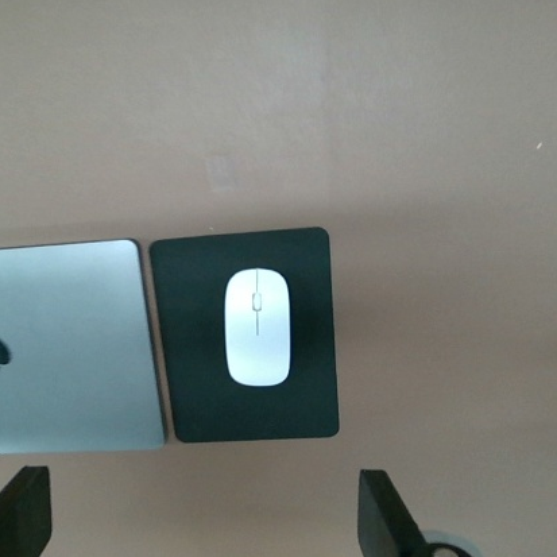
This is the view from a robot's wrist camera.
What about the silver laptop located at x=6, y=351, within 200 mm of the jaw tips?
No
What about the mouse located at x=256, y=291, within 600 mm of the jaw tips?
Yes
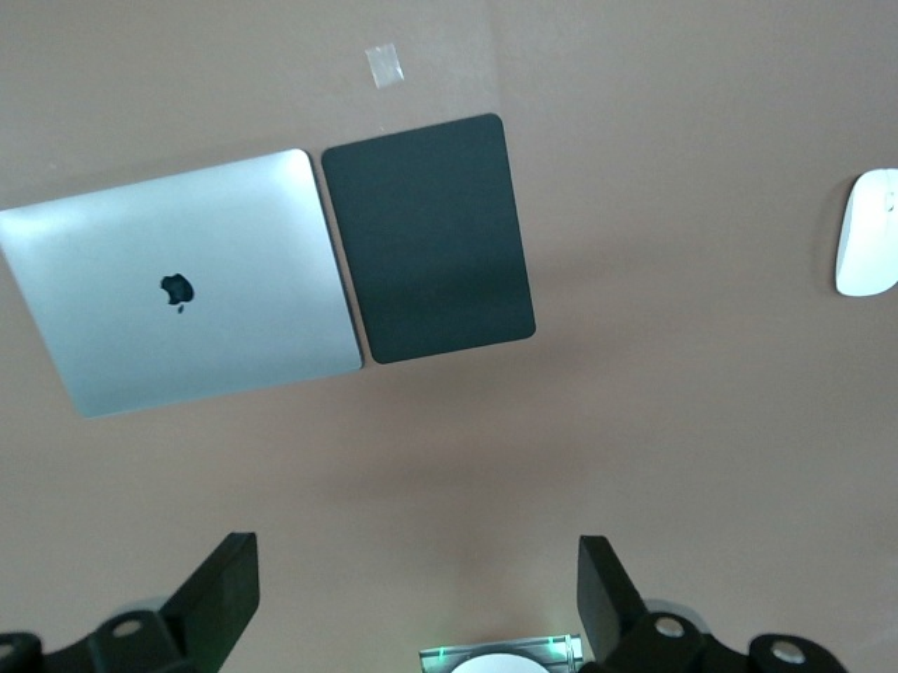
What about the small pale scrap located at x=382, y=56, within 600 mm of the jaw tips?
Yes
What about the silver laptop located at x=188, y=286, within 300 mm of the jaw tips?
No
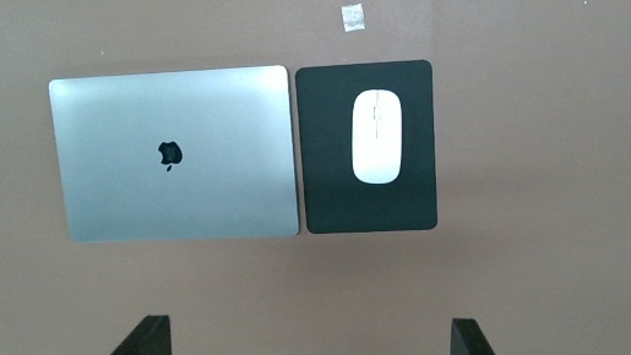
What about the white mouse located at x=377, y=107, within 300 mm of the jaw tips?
No
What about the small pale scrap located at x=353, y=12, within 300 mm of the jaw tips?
No
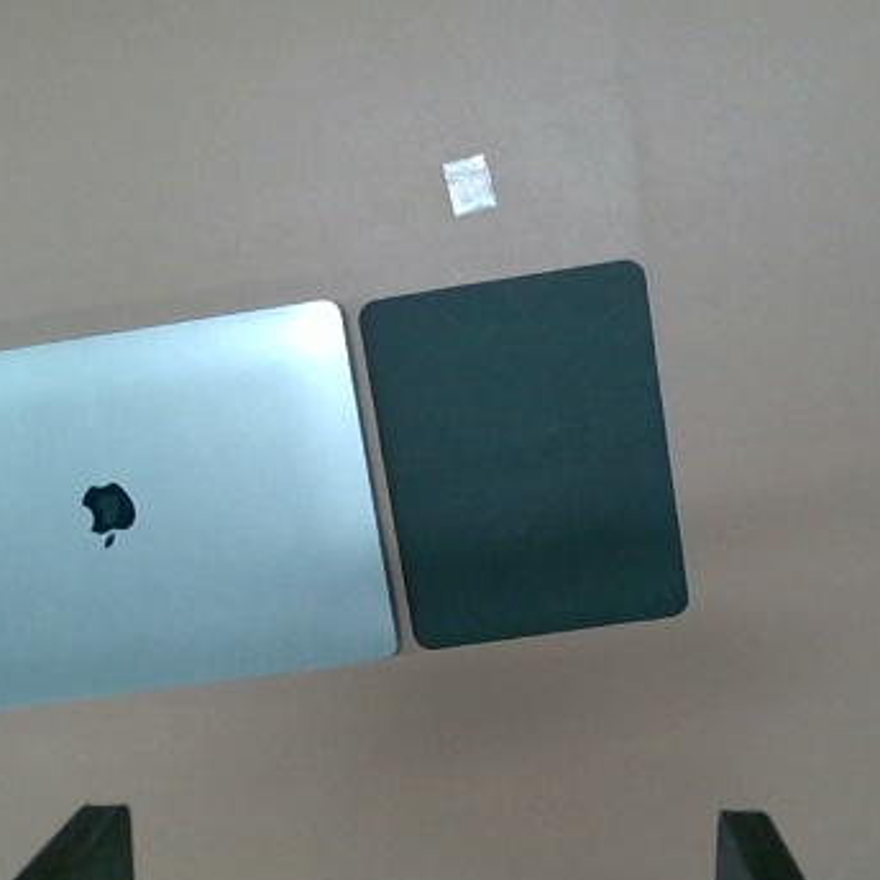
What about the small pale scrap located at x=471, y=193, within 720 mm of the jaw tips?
Yes
